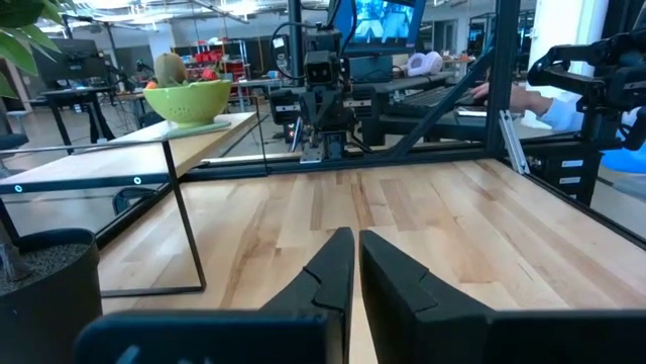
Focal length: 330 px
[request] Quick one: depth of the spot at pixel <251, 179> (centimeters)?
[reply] 53 centimeters or so.
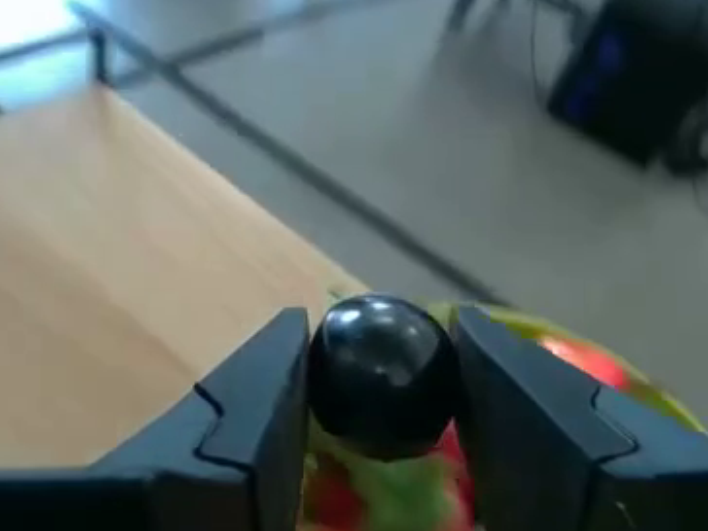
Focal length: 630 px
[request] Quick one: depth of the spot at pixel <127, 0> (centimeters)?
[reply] 229 centimeters or so.
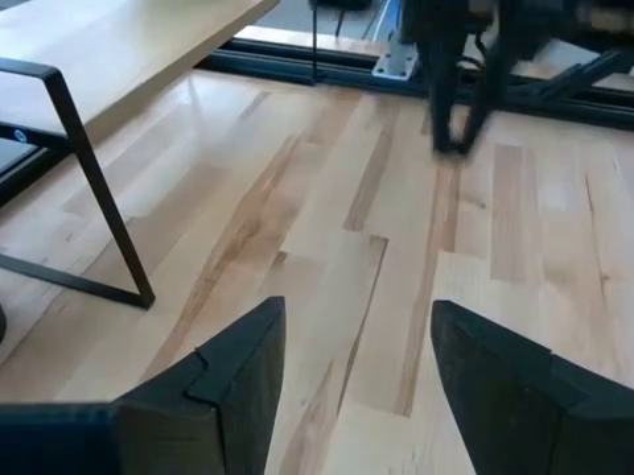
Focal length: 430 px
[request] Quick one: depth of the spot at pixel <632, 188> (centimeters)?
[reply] 44 centimeters or so.
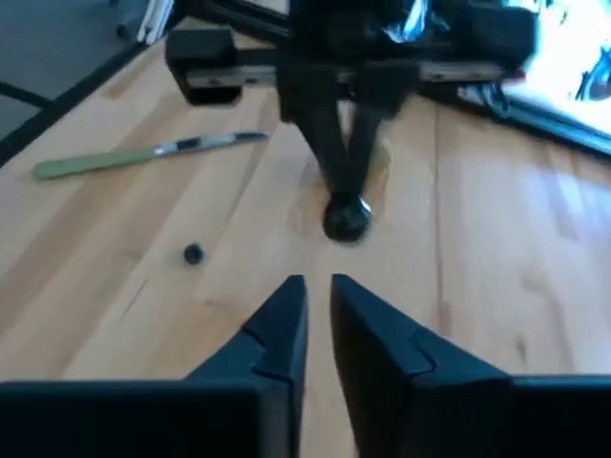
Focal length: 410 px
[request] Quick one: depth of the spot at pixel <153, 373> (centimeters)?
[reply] 25 centimeters or so.
